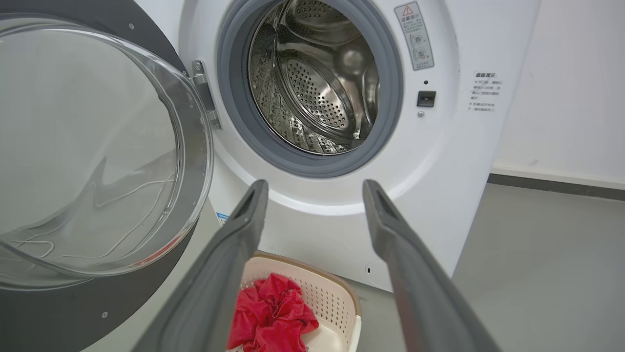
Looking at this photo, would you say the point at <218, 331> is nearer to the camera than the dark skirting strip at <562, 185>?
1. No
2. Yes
2

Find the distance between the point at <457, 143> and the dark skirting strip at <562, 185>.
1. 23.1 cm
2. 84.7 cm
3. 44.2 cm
2

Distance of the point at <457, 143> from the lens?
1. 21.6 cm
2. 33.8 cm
2

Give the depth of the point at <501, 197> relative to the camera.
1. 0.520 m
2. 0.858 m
2

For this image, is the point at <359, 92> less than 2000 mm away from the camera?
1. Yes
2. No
1

